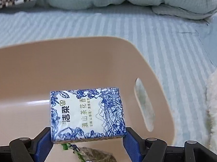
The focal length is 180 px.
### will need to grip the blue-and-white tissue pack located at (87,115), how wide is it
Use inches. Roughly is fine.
2

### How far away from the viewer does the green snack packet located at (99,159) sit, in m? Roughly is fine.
0.21

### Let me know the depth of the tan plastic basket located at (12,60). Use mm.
269

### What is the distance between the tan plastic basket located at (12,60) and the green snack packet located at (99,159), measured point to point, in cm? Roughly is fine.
20

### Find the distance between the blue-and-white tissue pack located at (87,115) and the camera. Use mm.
132

